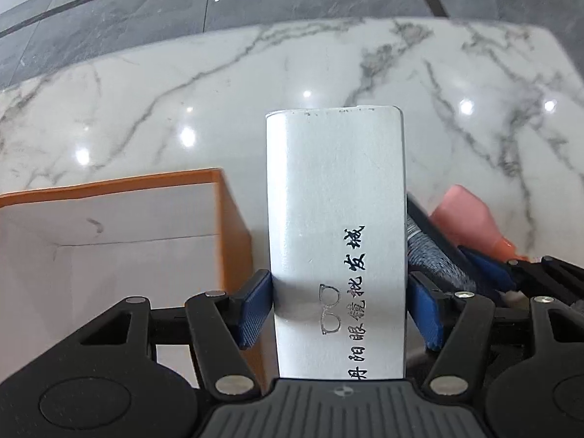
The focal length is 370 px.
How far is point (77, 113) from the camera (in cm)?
35.9
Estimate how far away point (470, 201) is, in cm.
30.0
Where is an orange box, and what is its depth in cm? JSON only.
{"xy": [112, 188], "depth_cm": 21.3}
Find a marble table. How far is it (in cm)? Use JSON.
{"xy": [488, 120], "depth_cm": 39.6}
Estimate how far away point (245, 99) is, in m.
0.381
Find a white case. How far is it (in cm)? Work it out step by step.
Position in the image: (337, 218)
Edges: (269, 245), (406, 242)
Apparent size = √((406 − 269)² + (245 − 242)²) = 137 px
Actual size ≈ 4.9 cm
Distance = focal length × actual size ÷ apparent size = 370 × 4.9 ÷ 137 = 13.2 cm
